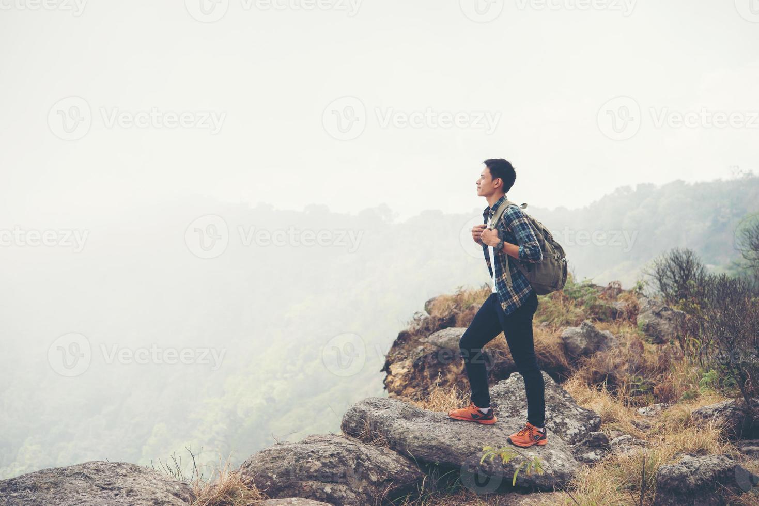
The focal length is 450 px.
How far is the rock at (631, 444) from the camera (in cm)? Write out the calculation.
Edges: (609, 443), (648, 447)
True size ≈ 36.6 cm
Apparent size = √((648 − 609)² + (447 − 443)²) = 39 px
Distance = focal length × true size / apparent size = 450 × 36.6 / 39 = 422.3 cm
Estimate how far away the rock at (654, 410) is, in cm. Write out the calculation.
Edges: (638, 413), (669, 406)
True size ≈ 38.7 cm
Apparent size = √((669 − 638)² + (413 − 406)²) = 32 px
Distance = focal length × true size / apparent size = 450 × 38.7 / 32 = 544.2 cm
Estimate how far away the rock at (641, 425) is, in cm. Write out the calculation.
Edges: (632, 419), (649, 430)
True size ≈ 21.9 cm
Apparent size = √((649 − 632)² + (430 − 419)²) = 20 px
Distance = focal length × true size / apparent size = 450 × 21.9 / 20 = 492.8 cm
